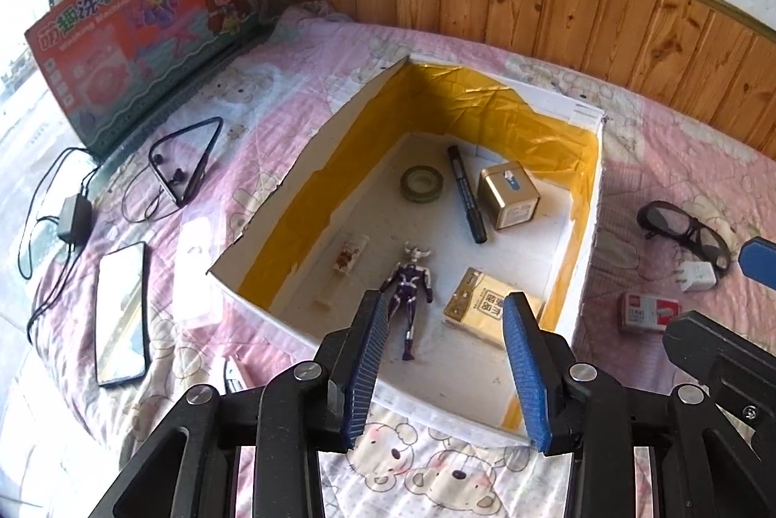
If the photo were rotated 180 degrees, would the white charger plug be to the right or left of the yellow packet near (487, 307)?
left
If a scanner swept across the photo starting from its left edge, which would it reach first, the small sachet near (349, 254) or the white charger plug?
the small sachet
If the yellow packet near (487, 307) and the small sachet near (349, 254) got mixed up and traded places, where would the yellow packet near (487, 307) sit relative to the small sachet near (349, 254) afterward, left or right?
left
